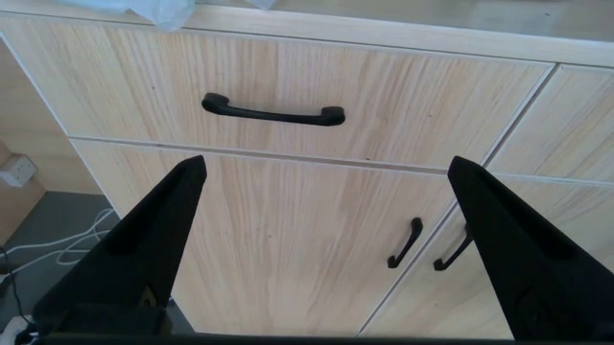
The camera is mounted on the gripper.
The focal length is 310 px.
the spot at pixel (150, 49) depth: 23.5 centimeters
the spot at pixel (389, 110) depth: 26.2 centimeters
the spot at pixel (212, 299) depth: 66.4 centimeters
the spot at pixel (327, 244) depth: 44.3 centimeters
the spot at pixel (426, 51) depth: 22.2 centimeters
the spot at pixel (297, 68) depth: 23.8 centimeters
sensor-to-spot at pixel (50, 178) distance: 117.7 centimeters
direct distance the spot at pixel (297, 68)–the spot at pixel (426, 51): 9.3 centimeters
